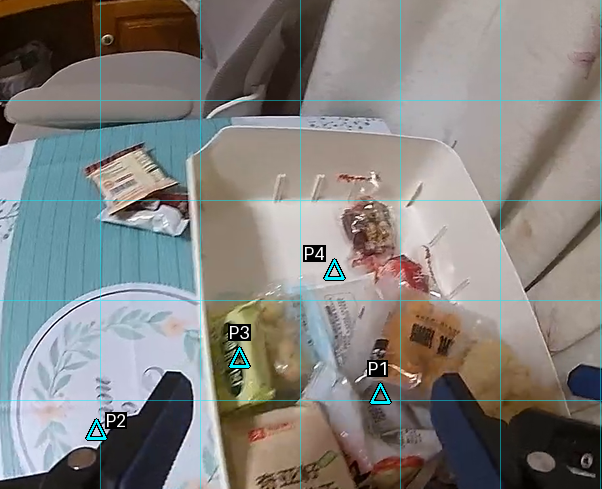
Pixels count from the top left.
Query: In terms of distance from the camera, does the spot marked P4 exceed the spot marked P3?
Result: yes
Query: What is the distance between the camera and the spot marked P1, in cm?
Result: roughly 25.6 cm
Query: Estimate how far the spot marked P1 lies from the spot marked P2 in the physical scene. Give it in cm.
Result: roughly 21.0 cm
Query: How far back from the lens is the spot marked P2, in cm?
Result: roughly 25.0 cm
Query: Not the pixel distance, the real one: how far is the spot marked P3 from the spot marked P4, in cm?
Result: roughly 16.5 cm
